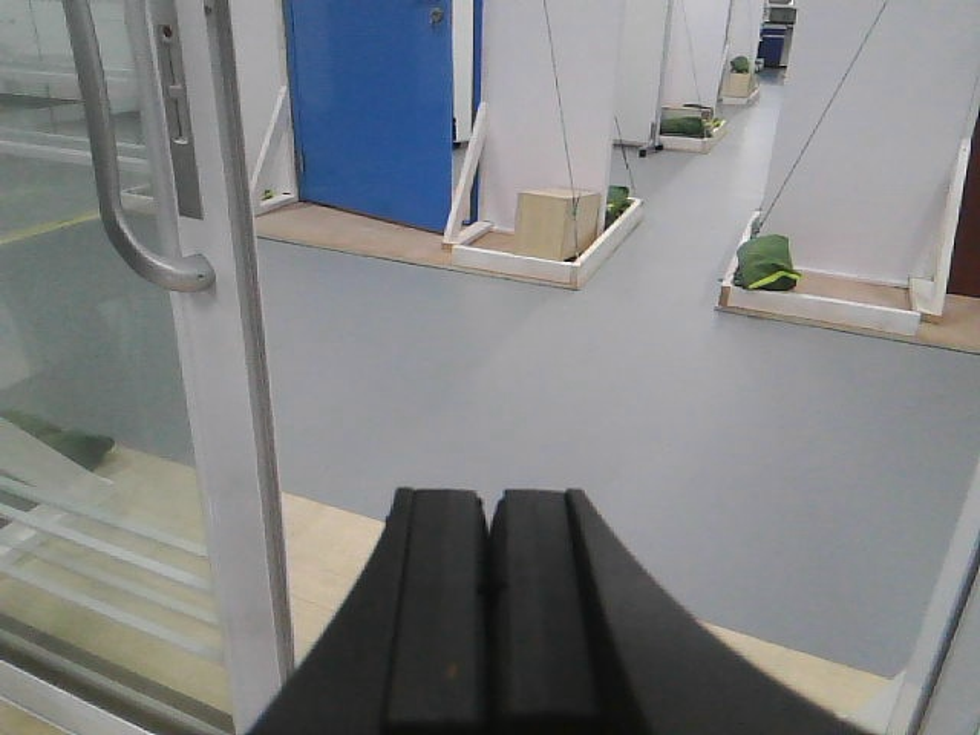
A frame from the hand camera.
(1) Tell me how wide the cardboard box at (556,221) is. [m]
Solution: 0.26
(2) Please tell me the depth of the cardboard box at (556,221) as seen from the camera. [m]
Solution: 2.77
